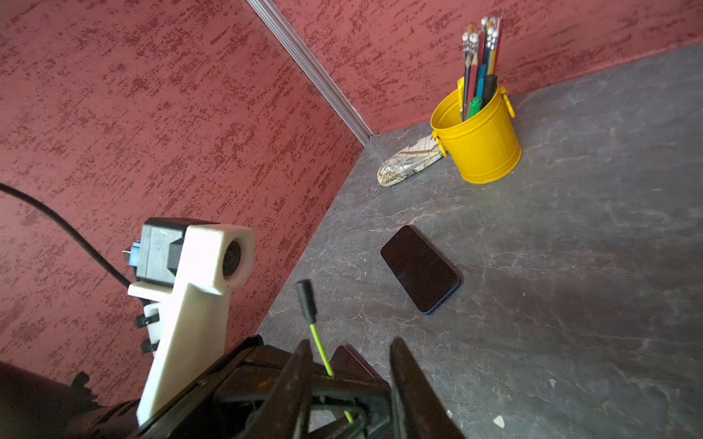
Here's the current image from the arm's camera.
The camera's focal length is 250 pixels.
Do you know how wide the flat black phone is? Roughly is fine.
approximately 3 inches
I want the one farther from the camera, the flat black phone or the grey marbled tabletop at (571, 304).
the flat black phone
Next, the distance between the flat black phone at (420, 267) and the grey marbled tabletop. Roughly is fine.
approximately 7 inches
